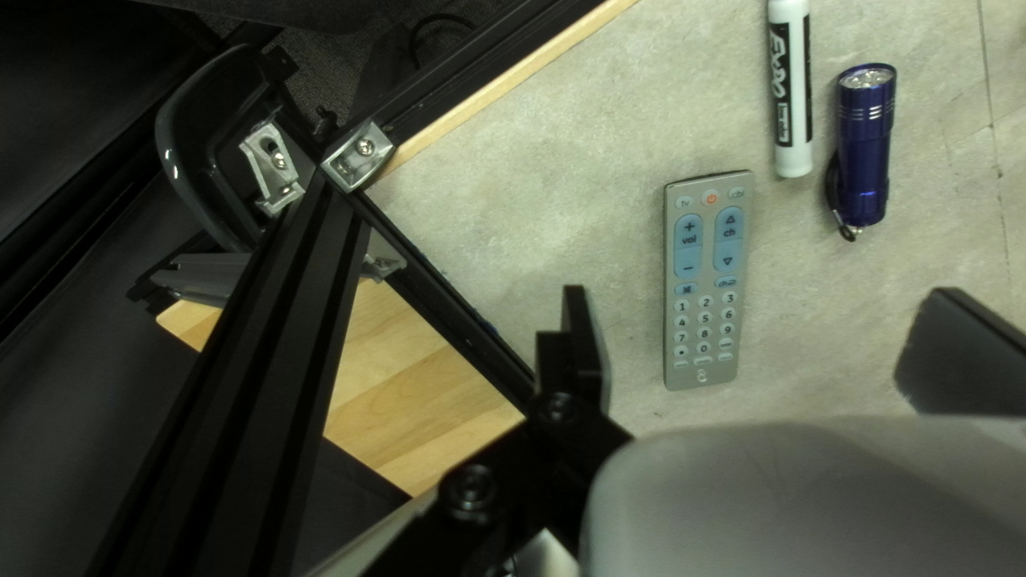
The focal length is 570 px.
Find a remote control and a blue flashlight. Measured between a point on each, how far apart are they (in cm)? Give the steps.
Remote control: pixel (707, 199), depth ≈ 30.8 cm
Blue flashlight: pixel (856, 173), depth ≈ 30.6 cm
Offset in the image plane ≈ 8.1 cm
Depth offset = 30.8 − 30.6 = 0.2 cm
Straight-line distance = √(offset in the image plane² + depth offset²) = √(8.1² + 0.2²) = 8.1 cm
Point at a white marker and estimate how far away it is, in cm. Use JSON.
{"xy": [792, 93], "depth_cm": 27.9}
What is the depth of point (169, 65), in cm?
91.4
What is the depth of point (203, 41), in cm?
101.3
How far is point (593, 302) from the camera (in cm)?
36.8
